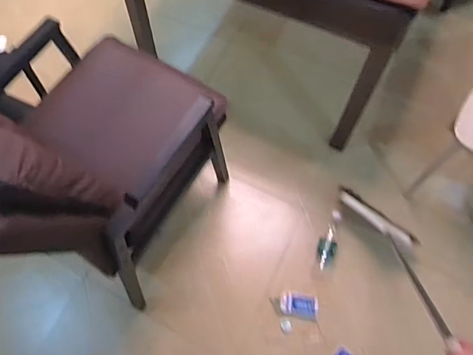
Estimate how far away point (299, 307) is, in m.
1.529
